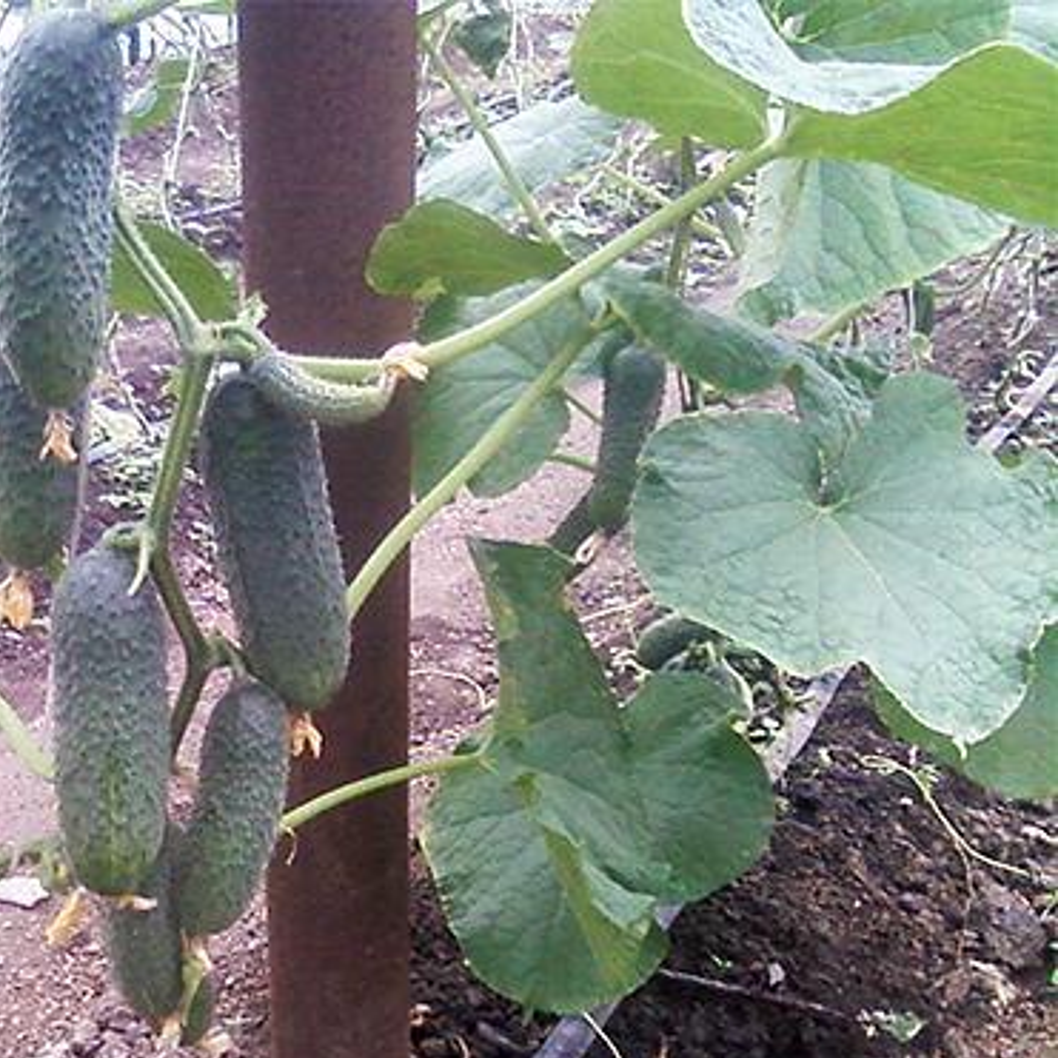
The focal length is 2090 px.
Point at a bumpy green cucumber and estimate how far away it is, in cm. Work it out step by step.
Location: (109, 720)
Endpoints: (104, 546), (115, 896)
Apparent size = sqrt((115 - 104)^2 + (896 - 546)^2) = 350 px
Real size ≈ 9.6 cm
Distance = focal length * real size / apparent size = 2090 * 9.6 / 350 = 57.3 cm
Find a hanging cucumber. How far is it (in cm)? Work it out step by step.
Location: (55, 203)
Endpoints: (44, 406), (67, 9)
Apparent size = sqrt((67 - 44)^2 + (406 - 9)^2) = 398 px
Real size ≈ 10.5 cm
Distance = focal length * real size / apparent size = 2090 * 10.5 / 398 = 55.1 cm
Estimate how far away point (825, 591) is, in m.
0.68
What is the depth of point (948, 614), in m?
0.66
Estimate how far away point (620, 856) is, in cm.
75.5
